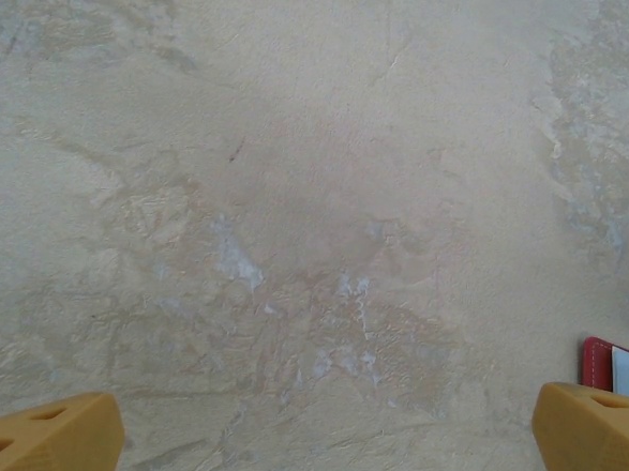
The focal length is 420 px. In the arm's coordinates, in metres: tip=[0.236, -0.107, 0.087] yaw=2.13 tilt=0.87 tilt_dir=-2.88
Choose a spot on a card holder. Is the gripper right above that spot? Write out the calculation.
Card holder: pixel (595, 360)
Spot straight below the gripper: (257, 408)
Error right in the picture ≈ 0.168 m
Error up in the picture ≈ 0.025 m
Picture right, in the arm's axes = (cos(yaw), sin(yaw)) = (cos(2.13), sin(2.13)) = (-0.531, 0.848)
Picture up, in the arm's axes = (-sin(yaw), cos(yaw)) = (-0.848, -0.531)
Move = error right * picture right + error up * picture up = 0.168 * (-0.531, 0.848) + 0.025 * (-0.848, -0.531) = (-0.110, 0.129) m
Target = tip + move = (0.236, -0.107) + (-0.110, 0.129) = (0.126, 0.022) m
Length of the move = sqrt((-0.110)^2 + 0.129^2) = 0.170 m
Lined up (within 0.02 m)? 0.170 >= 0.02, so no
